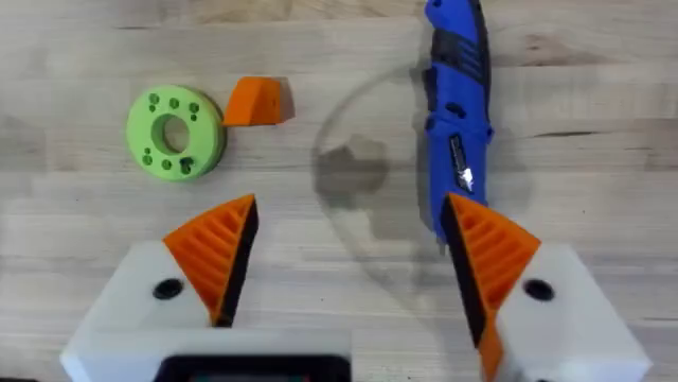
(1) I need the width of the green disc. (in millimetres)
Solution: ~91 millimeters.
